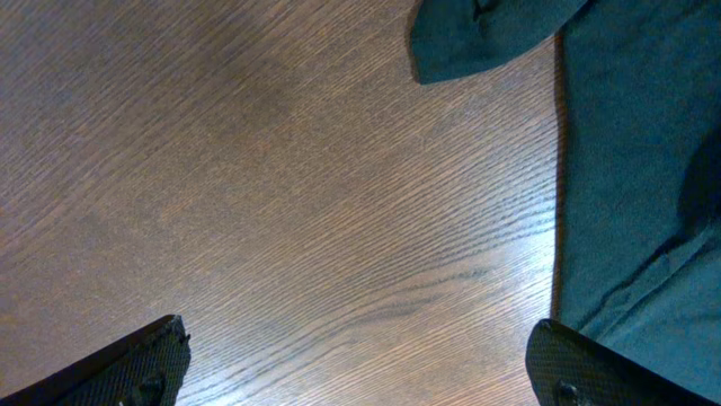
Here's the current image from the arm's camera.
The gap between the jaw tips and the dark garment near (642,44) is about 201 mm.
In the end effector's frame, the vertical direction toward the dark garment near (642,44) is up.
